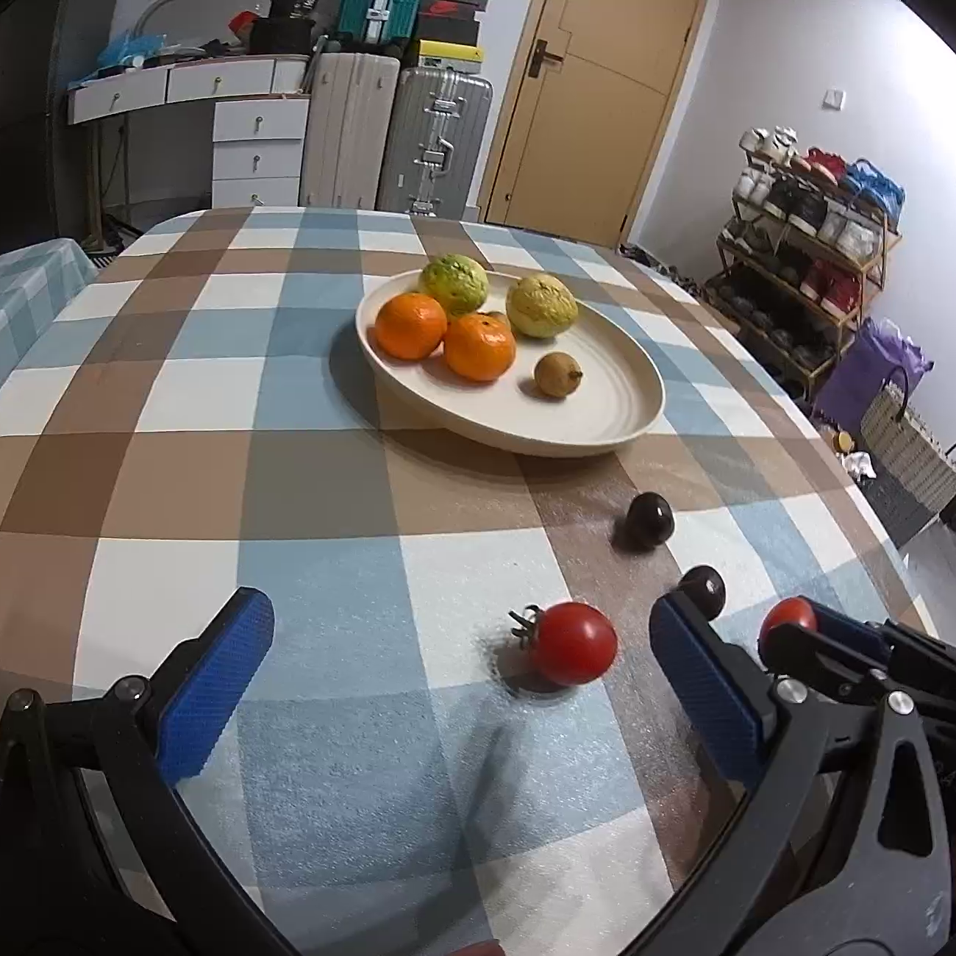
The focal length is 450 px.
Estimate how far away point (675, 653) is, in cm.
10.0
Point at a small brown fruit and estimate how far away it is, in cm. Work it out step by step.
Location: (559, 376)
Edges: (541, 358), (574, 391)
Span in pixels = √((574 - 541)² + (391 - 358)²) = 47 px
True span ≈ 3.0 cm
Depth = focal length × true span / span in pixels = 450 × 3.0 / 47 = 28.7 cm
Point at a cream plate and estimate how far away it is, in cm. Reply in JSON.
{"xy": [617, 403], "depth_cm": 31.9}
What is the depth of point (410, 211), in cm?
168.7
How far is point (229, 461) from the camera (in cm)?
21.3
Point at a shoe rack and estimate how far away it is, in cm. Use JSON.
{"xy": [748, 260], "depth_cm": 153.5}
